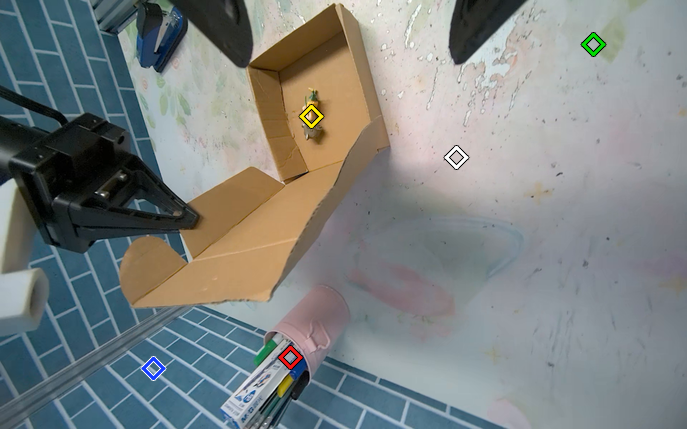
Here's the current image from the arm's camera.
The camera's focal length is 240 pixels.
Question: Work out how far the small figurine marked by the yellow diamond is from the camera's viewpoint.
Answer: 35.4 centimeters

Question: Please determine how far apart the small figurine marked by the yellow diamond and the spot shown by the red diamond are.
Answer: 33.6 centimeters

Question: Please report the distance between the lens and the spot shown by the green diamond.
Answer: 21.6 centimeters

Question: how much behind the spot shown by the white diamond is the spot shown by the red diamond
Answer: 6.6 centimeters

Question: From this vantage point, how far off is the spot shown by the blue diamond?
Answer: 57.1 centimeters

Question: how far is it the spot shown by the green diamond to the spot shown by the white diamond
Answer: 14.5 centimeters

